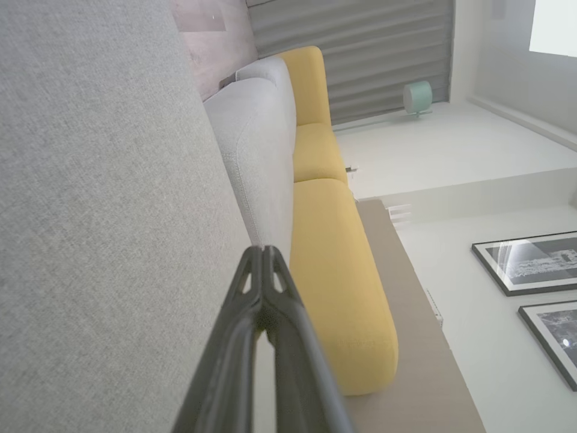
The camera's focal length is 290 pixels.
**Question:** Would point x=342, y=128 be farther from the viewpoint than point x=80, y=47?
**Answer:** yes

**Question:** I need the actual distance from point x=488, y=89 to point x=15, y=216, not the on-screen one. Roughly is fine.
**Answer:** Approximately 424 cm.

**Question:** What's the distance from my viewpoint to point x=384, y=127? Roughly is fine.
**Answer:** Close to 345 cm.

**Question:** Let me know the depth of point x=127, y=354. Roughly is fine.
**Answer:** The camera is 17 cm from point x=127, y=354.

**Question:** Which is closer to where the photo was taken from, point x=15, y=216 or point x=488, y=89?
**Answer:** Should be point x=15, y=216.

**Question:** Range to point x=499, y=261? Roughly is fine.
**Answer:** Approximately 183 cm.

